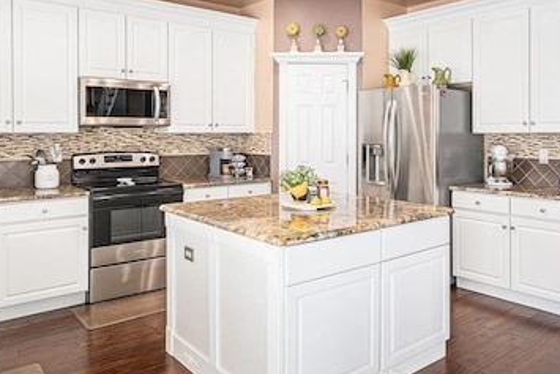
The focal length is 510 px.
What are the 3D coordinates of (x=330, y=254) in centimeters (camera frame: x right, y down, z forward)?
(25, 32, 247)

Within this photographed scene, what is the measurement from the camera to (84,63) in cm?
436

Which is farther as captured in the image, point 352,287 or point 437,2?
point 437,2

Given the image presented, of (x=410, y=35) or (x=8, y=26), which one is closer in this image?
(x=8, y=26)

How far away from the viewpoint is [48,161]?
461cm

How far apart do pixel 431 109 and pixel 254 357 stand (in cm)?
262

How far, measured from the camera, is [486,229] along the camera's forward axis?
4094mm

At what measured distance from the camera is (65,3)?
13.8ft

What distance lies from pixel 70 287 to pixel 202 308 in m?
1.71

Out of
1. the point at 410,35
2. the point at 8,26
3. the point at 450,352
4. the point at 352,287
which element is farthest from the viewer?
the point at 410,35

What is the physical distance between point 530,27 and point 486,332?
241 cm

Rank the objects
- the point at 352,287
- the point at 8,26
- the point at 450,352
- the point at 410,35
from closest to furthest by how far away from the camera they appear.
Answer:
the point at 352,287 < the point at 450,352 < the point at 8,26 < the point at 410,35

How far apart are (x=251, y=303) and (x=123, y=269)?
2.19 m

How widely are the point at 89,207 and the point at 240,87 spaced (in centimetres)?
190

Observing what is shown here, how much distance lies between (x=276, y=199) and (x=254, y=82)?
2285mm

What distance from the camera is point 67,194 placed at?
4.11 meters

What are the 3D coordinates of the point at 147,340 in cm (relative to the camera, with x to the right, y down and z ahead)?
(-86, 99, 359)

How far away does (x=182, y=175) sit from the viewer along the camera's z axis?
17.4ft

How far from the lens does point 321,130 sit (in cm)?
498

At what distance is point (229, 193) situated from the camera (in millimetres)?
4908

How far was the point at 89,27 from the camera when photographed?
4339mm

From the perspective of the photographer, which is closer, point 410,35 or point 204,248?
point 204,248

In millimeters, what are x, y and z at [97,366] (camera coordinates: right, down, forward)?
(-1058, 1039, 3238)
